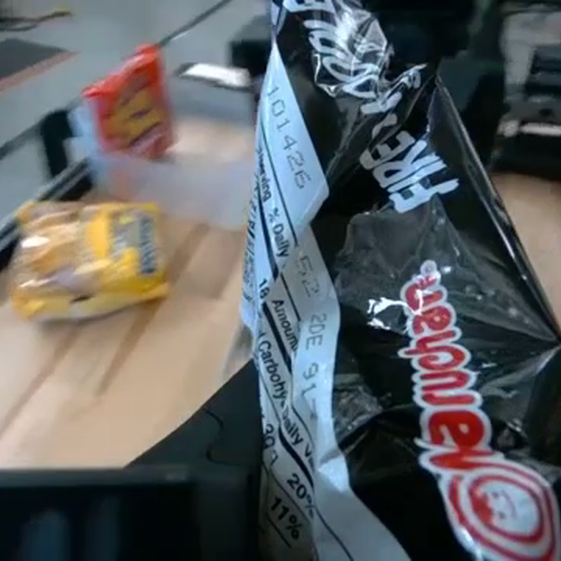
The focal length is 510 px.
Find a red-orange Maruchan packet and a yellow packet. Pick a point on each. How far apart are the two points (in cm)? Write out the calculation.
Red-orange Maruchan packet: pixel (125, 98), depth ≈ 48.3 cm
Yellow packet: pixel (88, 267), depth ≈ 38.5 cm
Difference in the image plane ≈ 16.5 cm
Depth difference = 48.3 − 38.5 = 9.8 cm
Total distance = √(difference in the image plane² + depth difference²) = √(16.5² + 9.8²) = 19.2 cm
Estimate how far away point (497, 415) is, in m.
0.06
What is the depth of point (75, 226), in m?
0.42
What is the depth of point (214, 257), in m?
0.47
